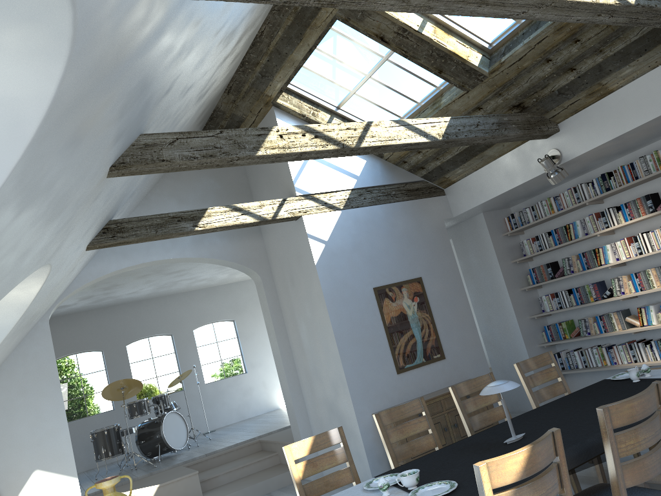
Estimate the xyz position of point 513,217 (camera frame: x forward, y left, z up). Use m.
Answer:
(7.97, -2.55, 0.43)

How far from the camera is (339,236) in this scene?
6826mm

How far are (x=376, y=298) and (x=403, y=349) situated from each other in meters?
0.68

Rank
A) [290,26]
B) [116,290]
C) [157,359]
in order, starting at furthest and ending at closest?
[157,359], [116,290], [290,26]

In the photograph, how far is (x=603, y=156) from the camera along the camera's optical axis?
6.33 m

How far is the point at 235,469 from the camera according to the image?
7764 millimetres

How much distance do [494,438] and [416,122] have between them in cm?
283

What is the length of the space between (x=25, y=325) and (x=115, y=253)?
4.96 ft

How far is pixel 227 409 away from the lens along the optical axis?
12.1 metres

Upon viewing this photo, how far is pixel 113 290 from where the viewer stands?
999 centimetres

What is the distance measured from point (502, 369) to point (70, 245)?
5.96 metres

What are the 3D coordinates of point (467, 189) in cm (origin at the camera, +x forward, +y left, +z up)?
(741, -177, 76)

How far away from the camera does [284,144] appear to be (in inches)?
177

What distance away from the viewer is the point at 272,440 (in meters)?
8.17

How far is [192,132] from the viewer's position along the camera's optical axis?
4.18m

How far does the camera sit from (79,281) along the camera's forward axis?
661cm

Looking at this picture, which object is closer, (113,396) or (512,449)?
(512,449)

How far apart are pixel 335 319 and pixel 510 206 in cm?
329

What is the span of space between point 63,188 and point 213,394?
9.59 m

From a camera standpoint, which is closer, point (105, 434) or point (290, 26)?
point (290, 26)

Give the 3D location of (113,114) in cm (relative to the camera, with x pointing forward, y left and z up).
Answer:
(296, 112, 69)

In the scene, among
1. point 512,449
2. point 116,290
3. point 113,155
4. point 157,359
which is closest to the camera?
point 512,449
